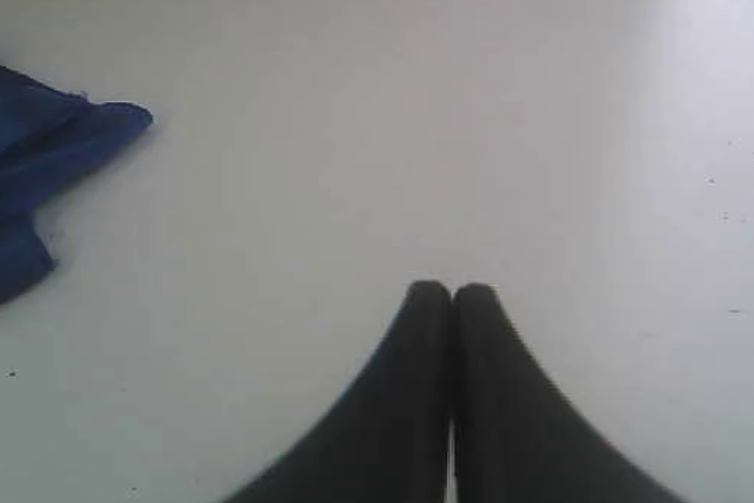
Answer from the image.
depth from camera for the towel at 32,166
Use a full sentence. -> The towel at 32,166 lies at roughly 365 mm from the camera.
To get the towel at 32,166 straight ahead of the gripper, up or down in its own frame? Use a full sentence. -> In the end effector's frame, pointing straight at the towel at 32,166 requires the gripper to move down.
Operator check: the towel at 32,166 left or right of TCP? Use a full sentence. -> For alignment with the towel at 32,166, the direction of travel is left.
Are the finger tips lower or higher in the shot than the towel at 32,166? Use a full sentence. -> In the shot, the finger tips appear lower than the towel at 32,166.
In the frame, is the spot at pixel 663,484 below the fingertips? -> Yes.
